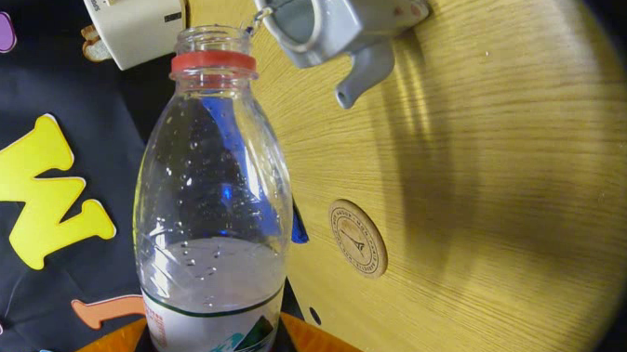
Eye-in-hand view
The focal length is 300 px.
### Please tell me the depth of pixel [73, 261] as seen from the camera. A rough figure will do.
Approximately 53 cm

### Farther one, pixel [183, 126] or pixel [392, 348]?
Pixel [392, 348]

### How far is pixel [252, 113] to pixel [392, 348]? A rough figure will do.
Approximately 39 cm

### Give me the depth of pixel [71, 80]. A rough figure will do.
Approximately 49 cm

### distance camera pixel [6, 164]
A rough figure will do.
Approximately 42 cm

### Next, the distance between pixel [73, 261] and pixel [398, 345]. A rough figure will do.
Approximately 75 cm

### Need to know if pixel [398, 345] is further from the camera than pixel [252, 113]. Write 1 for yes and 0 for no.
1

